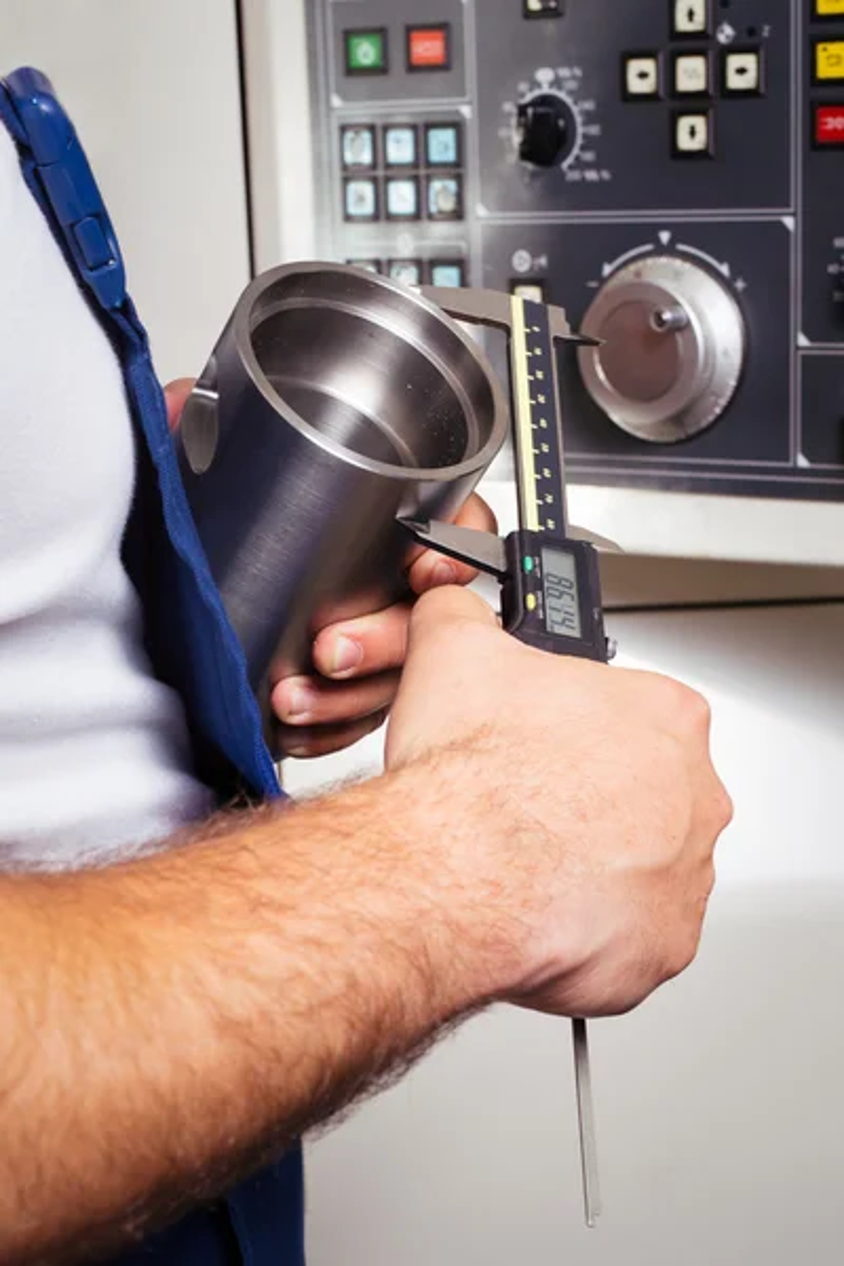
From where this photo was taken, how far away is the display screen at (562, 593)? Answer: I'd say 86.4 centimeters.
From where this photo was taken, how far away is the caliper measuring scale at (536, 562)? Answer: I'd say 86.4 centimeters.
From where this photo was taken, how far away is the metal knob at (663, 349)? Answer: I'd say 101.2 centimeters.
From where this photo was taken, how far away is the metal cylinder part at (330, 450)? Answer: I'd say 83.0 centimeters.
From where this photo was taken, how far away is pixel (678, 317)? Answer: I'd say 100.1 centimeters.
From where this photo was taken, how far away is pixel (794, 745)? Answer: I'd say 116.0 centimeters.
